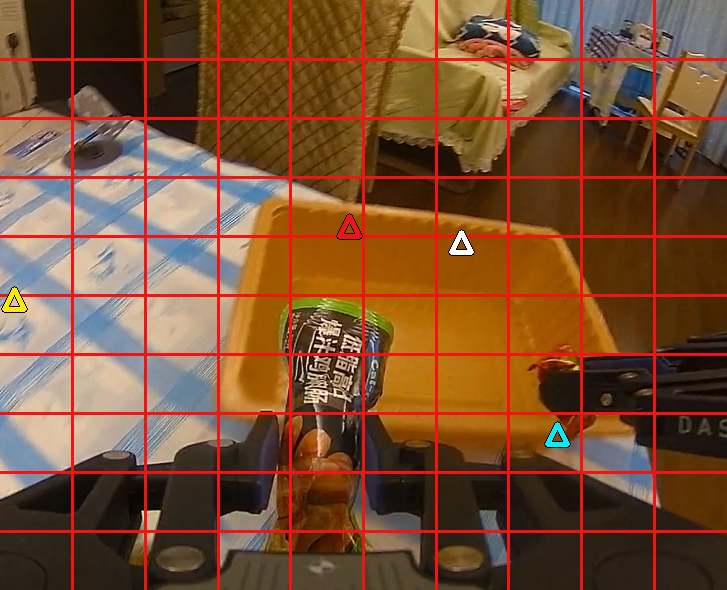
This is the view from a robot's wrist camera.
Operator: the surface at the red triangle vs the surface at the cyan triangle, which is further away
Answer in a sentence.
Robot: Of the surface at the red triangle and the surface at the cyan triangle, the one sitting further away is the surface at the red triangle.
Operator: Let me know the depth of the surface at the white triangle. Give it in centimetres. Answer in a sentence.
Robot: From the look of it, the surface at the white triangle is 41.2 cm from the camera.
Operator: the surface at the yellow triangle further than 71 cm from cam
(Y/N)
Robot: N
